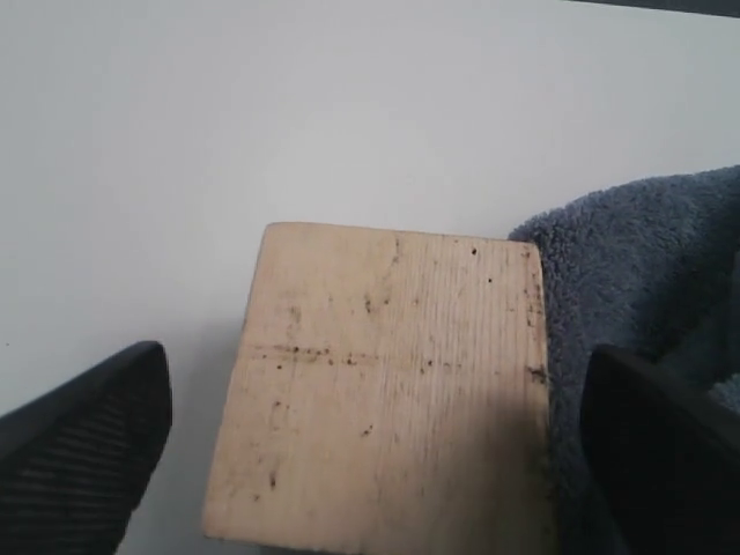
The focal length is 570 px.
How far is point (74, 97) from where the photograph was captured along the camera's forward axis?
267mm

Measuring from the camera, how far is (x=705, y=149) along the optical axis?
0.263 m

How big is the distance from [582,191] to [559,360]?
4.58 inches

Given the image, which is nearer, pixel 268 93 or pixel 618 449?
pixel 618 449

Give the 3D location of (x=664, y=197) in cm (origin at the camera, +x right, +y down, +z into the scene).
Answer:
(9.5, -1.9, 18.5)

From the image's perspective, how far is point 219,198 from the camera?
0.805ft

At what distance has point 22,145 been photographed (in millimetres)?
254

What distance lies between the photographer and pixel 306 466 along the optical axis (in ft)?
0.376

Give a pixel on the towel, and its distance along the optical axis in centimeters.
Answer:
(648, 265), 17.5 centimeters

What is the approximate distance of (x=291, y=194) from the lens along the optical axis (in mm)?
247

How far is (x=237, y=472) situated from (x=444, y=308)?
5.6 cm

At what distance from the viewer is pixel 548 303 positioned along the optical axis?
6.42 inches

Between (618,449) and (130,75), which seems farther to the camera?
(130,75)

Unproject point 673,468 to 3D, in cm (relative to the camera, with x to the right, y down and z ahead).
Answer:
(4.7, 3.3, 8.9)

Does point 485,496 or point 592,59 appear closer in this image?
point 485,496

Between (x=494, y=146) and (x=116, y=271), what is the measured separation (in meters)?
0.170

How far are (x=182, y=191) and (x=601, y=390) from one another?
192 millimetres

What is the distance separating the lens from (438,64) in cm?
28.0
